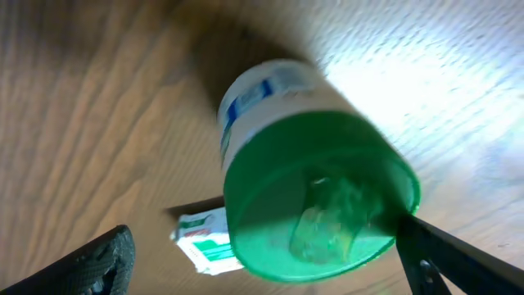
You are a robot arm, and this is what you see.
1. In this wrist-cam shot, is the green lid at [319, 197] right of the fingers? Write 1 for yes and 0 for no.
1
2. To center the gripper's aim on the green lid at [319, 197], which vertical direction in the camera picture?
up
